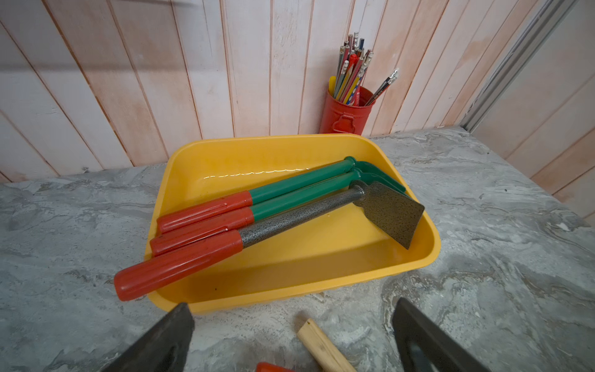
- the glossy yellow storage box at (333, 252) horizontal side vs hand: Right
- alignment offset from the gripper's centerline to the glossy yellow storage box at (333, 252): Right 6.2 cm; down 13.2 cm
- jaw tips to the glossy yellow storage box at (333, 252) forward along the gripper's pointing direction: 17.8 cm
